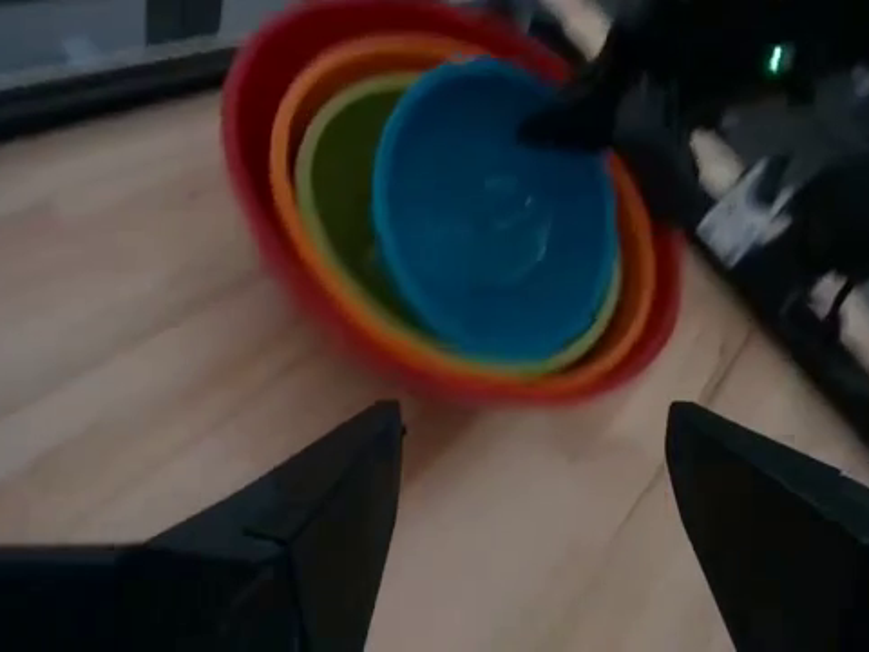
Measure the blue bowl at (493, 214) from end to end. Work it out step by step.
Physical size ≈ 15.2 cm
Endpoints: (494, 60), (494, 357)
Size in pixels = 357 - 60 = 297 px
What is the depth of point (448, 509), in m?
0.329
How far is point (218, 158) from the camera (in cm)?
36.0
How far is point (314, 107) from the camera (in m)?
0.296
